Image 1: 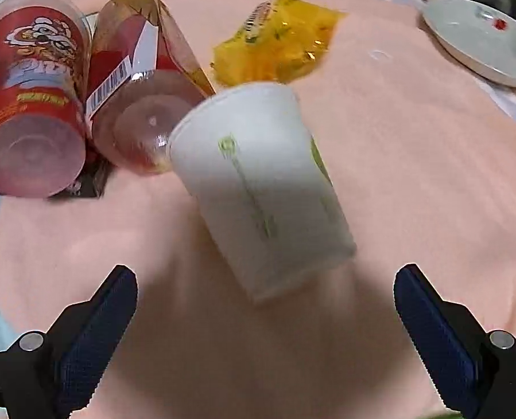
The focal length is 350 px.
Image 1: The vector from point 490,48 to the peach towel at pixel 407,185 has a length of 10.8 in.
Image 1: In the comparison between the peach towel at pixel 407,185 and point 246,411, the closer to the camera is point 246,411.
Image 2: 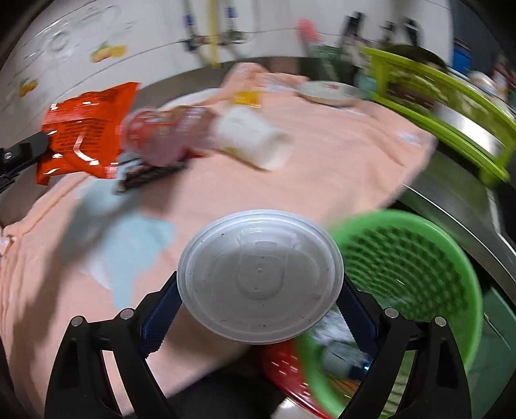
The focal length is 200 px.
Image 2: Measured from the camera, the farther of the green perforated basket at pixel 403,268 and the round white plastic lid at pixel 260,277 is the green perforated basket.
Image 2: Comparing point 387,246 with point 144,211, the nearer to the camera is point 144,211.
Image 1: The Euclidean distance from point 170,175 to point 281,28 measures 5.2 in.
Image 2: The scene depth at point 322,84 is 18.7 in.
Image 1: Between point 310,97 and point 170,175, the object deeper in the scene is point 310,97.
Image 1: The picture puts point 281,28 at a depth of 9.1 in.
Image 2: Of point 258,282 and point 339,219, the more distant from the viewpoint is point 339,219.
